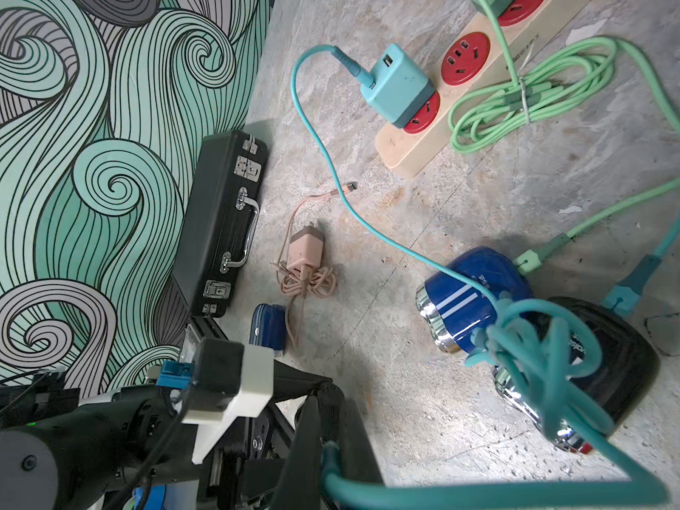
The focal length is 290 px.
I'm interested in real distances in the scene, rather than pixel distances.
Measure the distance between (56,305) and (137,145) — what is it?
31.3 centimetres

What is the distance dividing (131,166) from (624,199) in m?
0.683

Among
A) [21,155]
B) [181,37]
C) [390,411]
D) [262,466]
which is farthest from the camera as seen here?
[181,37]

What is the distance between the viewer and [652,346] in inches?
6.31

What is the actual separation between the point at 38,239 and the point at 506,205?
2.251 ft

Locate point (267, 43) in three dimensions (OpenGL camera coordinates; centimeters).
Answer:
(-15.5, 41.5, -59.0)

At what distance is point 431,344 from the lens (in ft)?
0.789

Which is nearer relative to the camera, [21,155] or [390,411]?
[390,411]

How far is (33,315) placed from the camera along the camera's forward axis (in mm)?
483

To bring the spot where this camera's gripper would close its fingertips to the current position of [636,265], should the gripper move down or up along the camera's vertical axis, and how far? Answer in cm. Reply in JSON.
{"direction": "up", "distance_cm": 4.4}

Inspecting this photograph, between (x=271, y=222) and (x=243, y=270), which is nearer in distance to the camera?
(x=271, y=222)

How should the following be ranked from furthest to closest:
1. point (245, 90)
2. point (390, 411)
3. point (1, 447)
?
point (245, 90) > point (390, 411) > point (1, 447)

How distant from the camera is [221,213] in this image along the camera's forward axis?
0.456 metres

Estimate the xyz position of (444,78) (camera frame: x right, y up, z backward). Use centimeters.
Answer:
(8.5, 13.5, -23.8)

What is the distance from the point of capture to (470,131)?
9.13 inches

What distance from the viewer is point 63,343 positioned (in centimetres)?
52.0

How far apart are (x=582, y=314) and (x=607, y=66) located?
0.473ft

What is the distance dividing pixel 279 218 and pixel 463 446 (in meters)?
0.343

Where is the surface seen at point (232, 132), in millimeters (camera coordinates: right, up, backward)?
(-173, 183, -449)

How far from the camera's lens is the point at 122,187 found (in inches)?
20.80

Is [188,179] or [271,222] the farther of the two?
[188,179]

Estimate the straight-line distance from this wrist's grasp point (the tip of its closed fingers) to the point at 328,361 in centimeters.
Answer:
23.2

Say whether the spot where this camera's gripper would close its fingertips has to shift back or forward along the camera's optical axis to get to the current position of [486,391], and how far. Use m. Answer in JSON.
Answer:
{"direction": "forward", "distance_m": 0.112}

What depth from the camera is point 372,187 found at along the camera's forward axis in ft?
1.017

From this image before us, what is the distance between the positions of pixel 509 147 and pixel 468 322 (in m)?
0.127

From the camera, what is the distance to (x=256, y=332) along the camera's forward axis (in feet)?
1.234

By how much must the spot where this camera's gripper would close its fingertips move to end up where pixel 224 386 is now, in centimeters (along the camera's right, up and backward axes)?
(-6.1, -1.9, -6.2)
